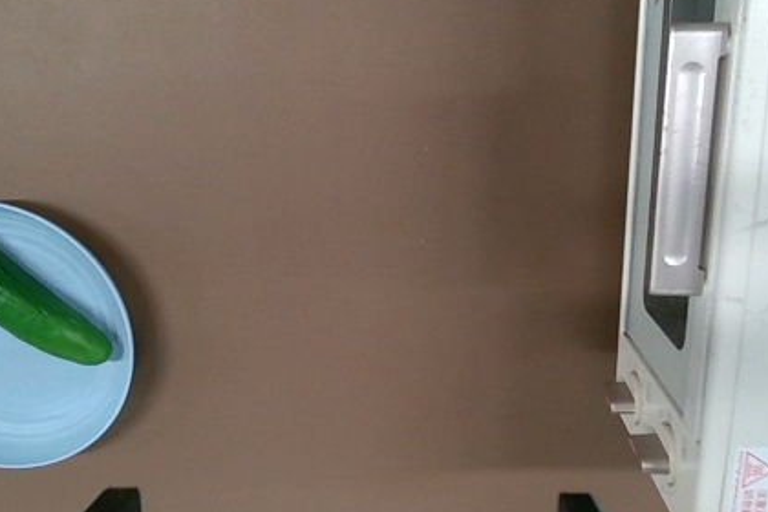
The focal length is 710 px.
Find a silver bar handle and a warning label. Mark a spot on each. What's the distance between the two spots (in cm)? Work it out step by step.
Silver bar handle: pixel (697, 48), depth ≈ 32.7 cm
Warning label: pixel (754, 480), depth ≈ 36.6 cm
Offset across the image ≈ 22.0 cm
Depth offset = 36.6 − 32.7 = 3.9 cm
Straight-line distance = √(offset across the image² + depth offset²) = √(22.0² + 3.9²) = 22.3 cm
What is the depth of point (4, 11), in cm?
51.0
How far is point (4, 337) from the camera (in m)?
0.572
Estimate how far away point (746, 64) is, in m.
0.314
